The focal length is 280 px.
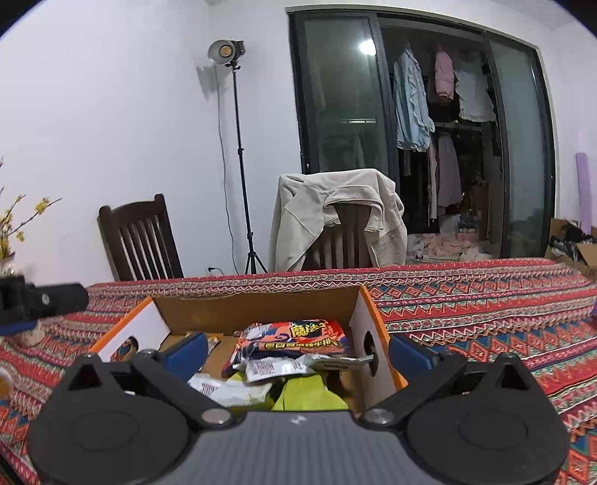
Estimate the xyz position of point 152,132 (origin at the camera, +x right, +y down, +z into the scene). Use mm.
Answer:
(-667, -626, 1028)

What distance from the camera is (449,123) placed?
250.0cm

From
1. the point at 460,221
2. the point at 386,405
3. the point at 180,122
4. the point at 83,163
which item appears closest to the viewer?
the point at 386,405

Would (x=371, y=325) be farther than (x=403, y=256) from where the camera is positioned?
No

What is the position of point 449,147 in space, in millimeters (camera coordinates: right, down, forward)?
(1791, -1449, 2735)

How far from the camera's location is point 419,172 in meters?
2.87

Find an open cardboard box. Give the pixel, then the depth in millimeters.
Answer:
[258,307], 393 millimeters

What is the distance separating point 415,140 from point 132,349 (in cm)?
258.1

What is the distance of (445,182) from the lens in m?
2.85

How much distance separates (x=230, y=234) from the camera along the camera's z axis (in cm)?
186.7

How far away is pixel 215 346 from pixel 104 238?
0.71 metres

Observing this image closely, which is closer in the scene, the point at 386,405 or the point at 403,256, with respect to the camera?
the point at 386,405

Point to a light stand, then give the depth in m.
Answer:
[241, 158], 1.673 m

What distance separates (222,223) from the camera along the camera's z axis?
1.77 meters

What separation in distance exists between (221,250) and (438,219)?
2792 millimetres

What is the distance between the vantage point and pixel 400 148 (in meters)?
2.33

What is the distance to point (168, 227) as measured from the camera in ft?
3.69

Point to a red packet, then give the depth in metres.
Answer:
(294,335), 0.345 metres

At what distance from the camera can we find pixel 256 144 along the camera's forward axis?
1.70 m

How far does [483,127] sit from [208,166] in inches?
138.52
